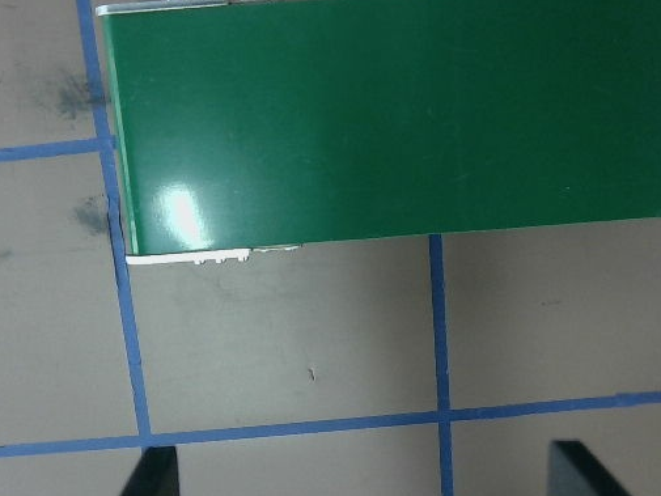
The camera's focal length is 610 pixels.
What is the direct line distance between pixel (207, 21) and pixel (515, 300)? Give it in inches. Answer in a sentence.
A straight line from pixel (207, 21) to pixel (515, 300) would be 12.0 in long.
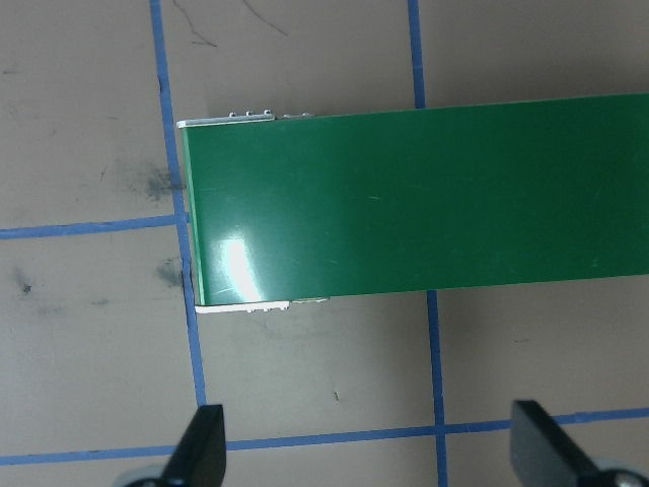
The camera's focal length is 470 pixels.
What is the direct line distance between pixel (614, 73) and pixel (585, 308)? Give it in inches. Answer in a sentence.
A straight line from pixel (614, 73) to pixel (585, 308) would be 9.0 in long.
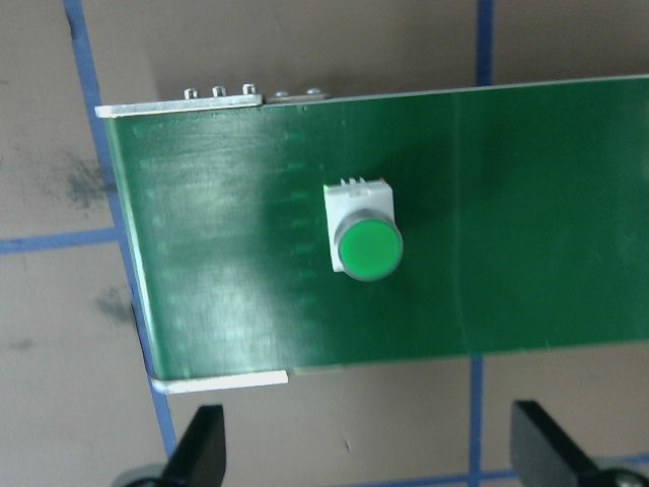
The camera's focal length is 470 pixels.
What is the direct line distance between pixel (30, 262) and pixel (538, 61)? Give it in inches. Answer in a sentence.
A straight line from pixel (30, 262) to pixel (538, 61) would be 14.2 in long.
